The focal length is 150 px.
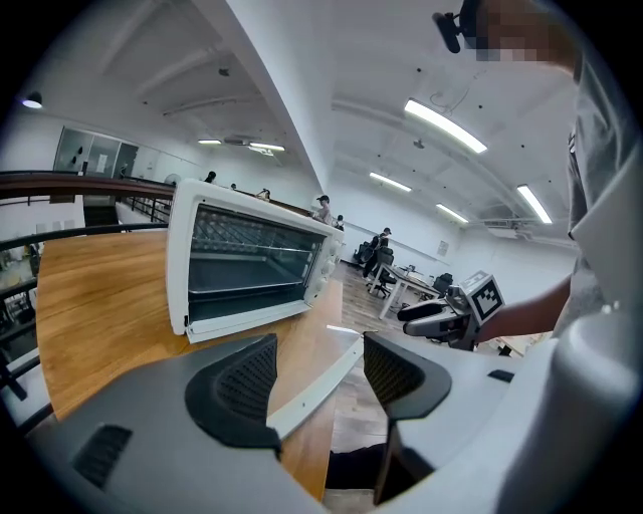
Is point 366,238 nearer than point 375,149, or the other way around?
point 375,149

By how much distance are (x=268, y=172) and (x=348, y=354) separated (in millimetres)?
5807

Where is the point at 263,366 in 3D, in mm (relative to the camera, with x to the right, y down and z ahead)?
(-32, 61, 73)

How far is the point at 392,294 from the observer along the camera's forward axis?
2.151 metres

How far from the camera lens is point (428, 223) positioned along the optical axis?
4.720 m

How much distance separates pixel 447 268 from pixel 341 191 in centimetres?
501.4

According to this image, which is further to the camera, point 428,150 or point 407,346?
point 428,150

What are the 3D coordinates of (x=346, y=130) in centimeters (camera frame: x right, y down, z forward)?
(62.9, -311.0, 294.4)

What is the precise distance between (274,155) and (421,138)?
13.971 ft

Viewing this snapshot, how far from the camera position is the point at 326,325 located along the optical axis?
435mm

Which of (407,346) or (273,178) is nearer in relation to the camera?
(407,346)

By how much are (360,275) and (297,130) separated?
13.424 feet

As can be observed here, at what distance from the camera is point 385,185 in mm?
4676

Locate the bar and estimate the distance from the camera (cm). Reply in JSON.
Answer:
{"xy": [323, 377], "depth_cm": 20.8}

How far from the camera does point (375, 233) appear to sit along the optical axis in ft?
16.515

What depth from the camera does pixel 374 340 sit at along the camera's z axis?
0.261ft

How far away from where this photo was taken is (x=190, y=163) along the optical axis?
404.0 cm

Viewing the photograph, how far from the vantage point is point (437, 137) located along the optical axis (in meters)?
1.976
